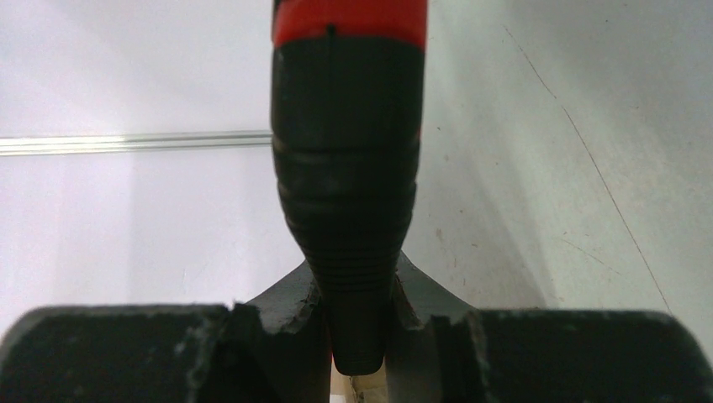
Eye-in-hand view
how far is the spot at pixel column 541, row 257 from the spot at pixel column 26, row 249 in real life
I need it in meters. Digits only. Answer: 0.923
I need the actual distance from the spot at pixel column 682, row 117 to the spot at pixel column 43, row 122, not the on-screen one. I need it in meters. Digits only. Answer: 0.969
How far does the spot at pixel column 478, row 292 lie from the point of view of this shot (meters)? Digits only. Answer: 0.276
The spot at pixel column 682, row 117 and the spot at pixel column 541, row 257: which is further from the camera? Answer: spot at pixel column 541, row 257
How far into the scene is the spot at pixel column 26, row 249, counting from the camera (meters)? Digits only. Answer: 0.714
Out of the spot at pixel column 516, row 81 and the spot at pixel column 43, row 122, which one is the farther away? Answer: spot at pixel column 43, row 122
